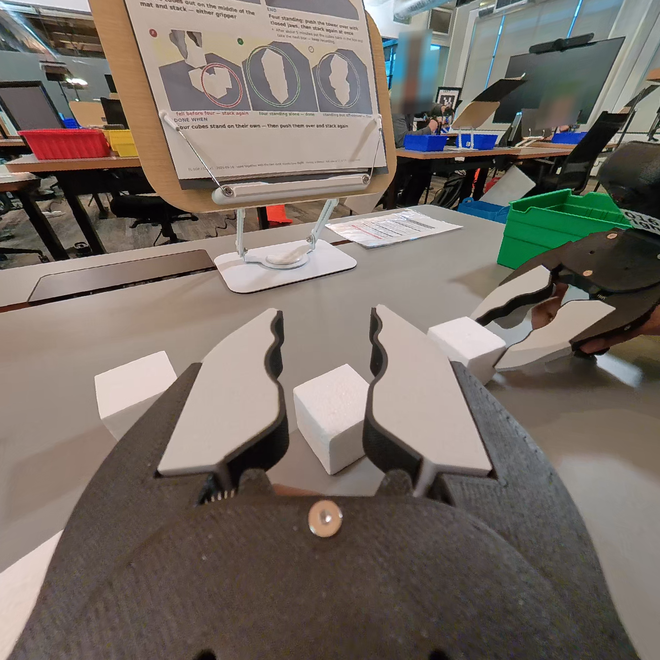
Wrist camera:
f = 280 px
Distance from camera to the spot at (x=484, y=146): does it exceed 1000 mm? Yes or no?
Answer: Yes
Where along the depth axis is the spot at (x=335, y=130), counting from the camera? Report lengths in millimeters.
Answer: 368
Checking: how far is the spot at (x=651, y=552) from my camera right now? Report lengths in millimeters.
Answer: 164
